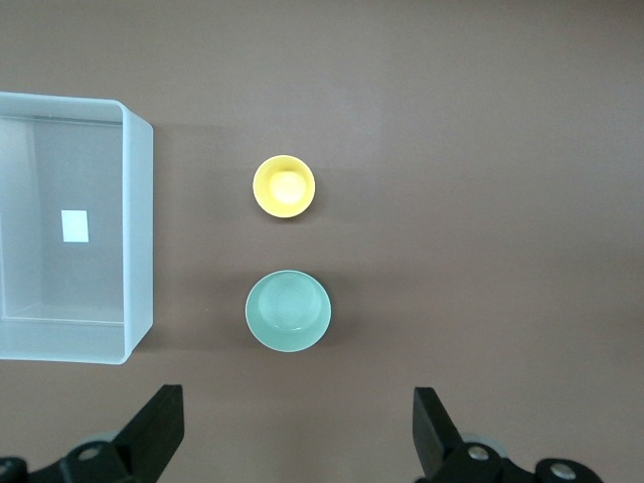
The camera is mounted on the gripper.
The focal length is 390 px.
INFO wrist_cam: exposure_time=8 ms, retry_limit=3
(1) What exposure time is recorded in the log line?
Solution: The recorded exposure time is 8 ms.
(2) please estimate depth for pixel column 533, row 98
Use mm.
Solution: 558
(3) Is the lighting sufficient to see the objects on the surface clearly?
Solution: Yes, the lighting is sufficient for the objects to be seen clearly.
(4) Straight-line distance, the cup seen at column 283, row 185 to the bowl seen at column 289, row 312, in mm?
Solution: 191
(5) Depth to the cup seen at column 283, row 185, please. Use mm.
Solution: 555
(6) how far away is pixel column 213, row 137 from the camera in this shot
Use mm.
Solution: 550
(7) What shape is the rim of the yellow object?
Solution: The rim of the yellow object is round.
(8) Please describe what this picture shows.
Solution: The picture shows a yellow bowl and a teal bowl on a plain greyish-brown surface, with a pale blue bin at the left and two black gripper fingers at the bottom edge.
